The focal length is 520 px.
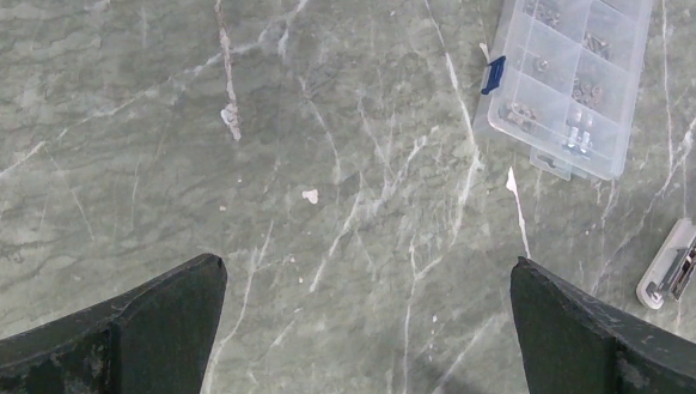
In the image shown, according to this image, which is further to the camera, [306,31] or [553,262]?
[553,262]

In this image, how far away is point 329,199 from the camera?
390 millimetres

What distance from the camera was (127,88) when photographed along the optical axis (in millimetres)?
358

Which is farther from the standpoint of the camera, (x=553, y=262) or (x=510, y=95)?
(x=553, y=262)

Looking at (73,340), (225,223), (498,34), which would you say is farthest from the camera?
(498,34)

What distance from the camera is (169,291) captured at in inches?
4.52

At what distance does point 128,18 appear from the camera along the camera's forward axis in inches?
14.34

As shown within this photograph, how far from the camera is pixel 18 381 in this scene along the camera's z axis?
69 mm

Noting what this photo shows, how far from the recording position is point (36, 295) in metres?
0.326

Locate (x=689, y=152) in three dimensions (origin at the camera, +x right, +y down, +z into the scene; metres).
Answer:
(0.360, -0.047, 0.515)

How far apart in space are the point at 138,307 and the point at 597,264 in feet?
1.476

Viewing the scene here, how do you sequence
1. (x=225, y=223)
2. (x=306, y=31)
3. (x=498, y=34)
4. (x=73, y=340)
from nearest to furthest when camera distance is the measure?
(x=73, y=340), (x=225, y=223), (x=306, y=31), (x=498, y=34)

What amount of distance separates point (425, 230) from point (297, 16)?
0.194 meters

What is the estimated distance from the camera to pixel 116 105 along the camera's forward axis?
35.5 cm

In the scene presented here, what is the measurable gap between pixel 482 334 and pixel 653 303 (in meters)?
0.190

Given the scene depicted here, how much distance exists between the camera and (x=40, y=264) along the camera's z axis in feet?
1.080

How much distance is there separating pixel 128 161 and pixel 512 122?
0.930ft

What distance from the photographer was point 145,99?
361 mm

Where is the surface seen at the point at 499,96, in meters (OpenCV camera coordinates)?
(0.120, -0.080, 0.403)

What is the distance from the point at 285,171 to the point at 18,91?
17.4cm

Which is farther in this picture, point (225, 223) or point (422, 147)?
point (422, 147)

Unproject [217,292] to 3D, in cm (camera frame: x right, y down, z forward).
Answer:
(-3.6, 2.7, 14.6)

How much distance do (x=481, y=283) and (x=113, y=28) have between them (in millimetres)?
331
